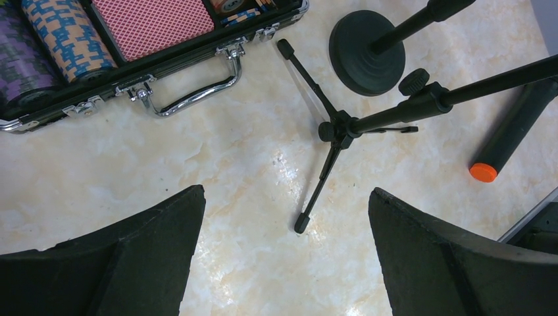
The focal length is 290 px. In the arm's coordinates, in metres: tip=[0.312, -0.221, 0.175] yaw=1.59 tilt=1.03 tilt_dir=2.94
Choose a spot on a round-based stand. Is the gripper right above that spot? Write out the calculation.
Round-based stand: pixel (368, 72)
Going straight down, the gripper lands at: (231, 194)
Gap right in the image ≈ 0.163 m
Gap up in the image ≈ 0.150 m
Image right, in the arm's axes = (cos(yaw), sin(yaw)) = (cos(1.59), sin(1.59)) = (-0.019, 1.000)
Image up, in the arm's axes = (-sin(yaw), cos(yaw)) = (-1.000, -0.019)
Move = gap right * image right + gap up * image up = 0.163 * (-0.019, 1.000) + 0.150 * (-1.000, -0.019) = (-0.153, 0.160) m
New position = tip + move = (0.312, -0.221) + (-0.153, 0.160) = (0.159, -0.061) m
Distance to move = sqrt((-0.153)^2 + 0.160^2) = 0.221 m
Lined up (within 0.02 m)? 0.221 >= 0.02, so no
